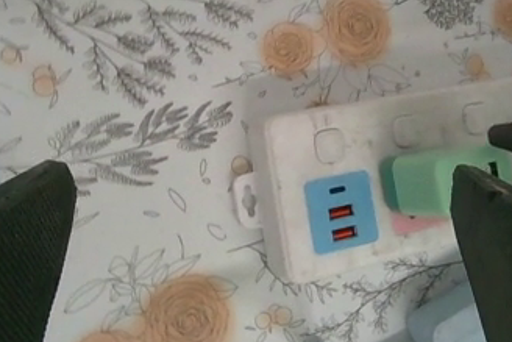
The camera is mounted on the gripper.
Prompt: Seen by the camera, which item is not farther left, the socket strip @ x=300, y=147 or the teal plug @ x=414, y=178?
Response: the teal plug

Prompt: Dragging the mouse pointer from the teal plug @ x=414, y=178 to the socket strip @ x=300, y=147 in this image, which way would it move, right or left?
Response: left

